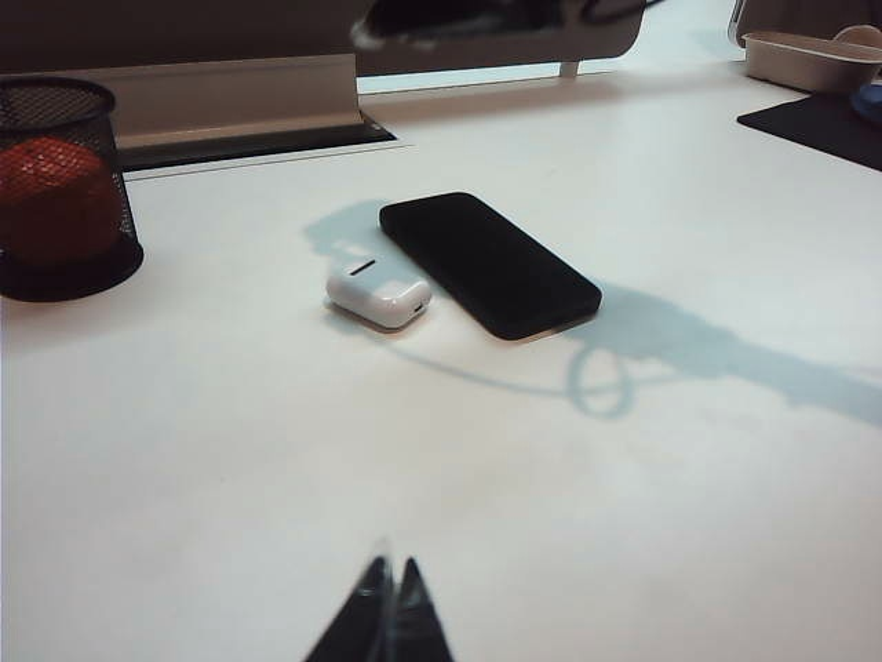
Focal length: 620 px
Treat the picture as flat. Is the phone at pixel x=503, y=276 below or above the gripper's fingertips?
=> Above
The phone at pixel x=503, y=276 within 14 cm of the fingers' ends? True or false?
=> False
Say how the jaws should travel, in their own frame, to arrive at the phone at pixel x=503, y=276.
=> 3.8 cm to the right; 7.7 cm down; 29.0 cm forward
